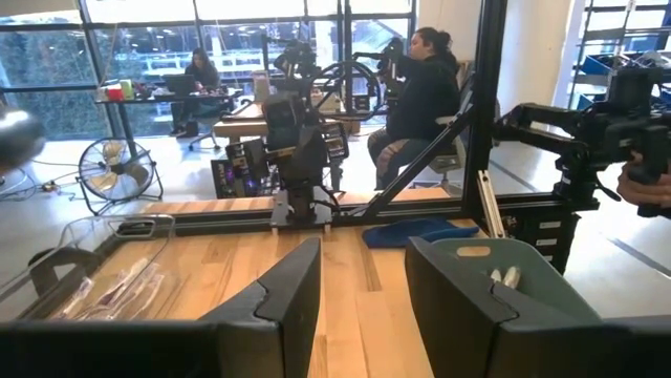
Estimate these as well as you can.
Which one is closer to the lens, the spot at 510,114 or the spot at 174,88, in this image?
A: the spot at 510,114
B: the spot at 174,88
A
Give the depth of the spot at 384,240 relative to the camera.
A: 0.41 metres
B: 0.65 metres
B
More than 8.1 metres between the camera and the spot at 62,161?
A: No
B: Yes
A
Is the spot at 298,92 out past 0.4 metres from the camera?
A: No
B: Yes
B
Say the depth of the spot at 0,227.
A: 2.94 metres
B: 1.97 metres
A
How far into the scene is the spot at 317,151, counting from the camera?
A: 0.18 metres
B: 0.36 metres
C: 0.25 metres
D: 0.51 metres
D
